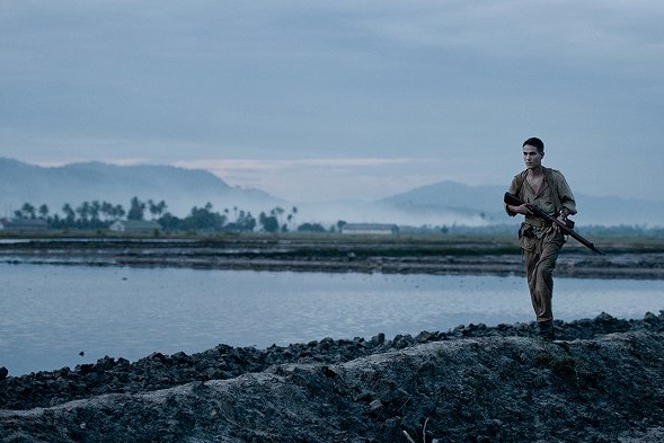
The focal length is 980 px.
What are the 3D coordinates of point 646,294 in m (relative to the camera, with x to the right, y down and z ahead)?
(10.71, 2.49, 33.49)

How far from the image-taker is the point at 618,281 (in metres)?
41.7

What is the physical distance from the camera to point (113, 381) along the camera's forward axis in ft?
29.0

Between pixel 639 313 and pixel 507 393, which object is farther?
pixel 639 313

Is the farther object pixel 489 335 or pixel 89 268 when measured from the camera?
pixel 89 268

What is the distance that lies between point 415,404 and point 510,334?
4.97m

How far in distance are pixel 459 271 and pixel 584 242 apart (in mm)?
36336

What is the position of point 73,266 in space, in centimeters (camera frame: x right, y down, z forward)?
(-1272, 222, 4854)

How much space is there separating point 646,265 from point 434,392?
46812 mm

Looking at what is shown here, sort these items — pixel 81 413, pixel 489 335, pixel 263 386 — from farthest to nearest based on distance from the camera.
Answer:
pixel 489 335, pixel 263 386, pixel 81 413

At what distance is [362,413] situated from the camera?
8068 millimetres

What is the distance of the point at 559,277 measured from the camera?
43362 mm

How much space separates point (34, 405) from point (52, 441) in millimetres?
1918

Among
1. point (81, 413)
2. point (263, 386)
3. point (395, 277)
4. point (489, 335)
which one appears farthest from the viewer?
point (395, 277)

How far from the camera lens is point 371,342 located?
12.4 meters

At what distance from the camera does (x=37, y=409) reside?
6596 mm

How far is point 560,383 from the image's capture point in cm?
977

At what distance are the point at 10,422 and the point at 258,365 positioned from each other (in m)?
4.31

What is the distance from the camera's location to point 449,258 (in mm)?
59587

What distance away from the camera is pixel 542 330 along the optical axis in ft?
36.6

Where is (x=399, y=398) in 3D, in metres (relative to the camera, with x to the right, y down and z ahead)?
(0.58, 1.51, 8.40)

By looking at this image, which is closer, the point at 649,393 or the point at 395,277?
the point at 649,393

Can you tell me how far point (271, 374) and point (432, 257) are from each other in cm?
5386
